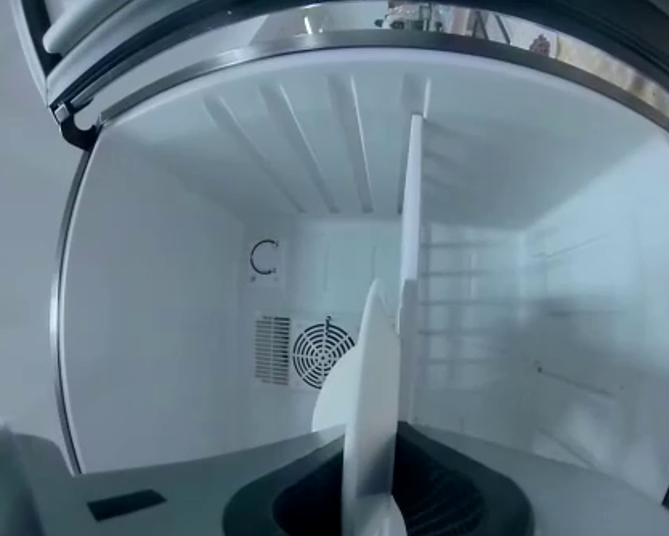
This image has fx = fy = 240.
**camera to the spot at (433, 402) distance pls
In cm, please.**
24.4 centimetres

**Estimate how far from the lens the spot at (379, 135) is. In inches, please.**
6.2 inches

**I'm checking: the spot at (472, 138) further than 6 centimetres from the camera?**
Yes

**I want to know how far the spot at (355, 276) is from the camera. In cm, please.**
29.1 centimetres

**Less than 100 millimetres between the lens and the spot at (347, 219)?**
No

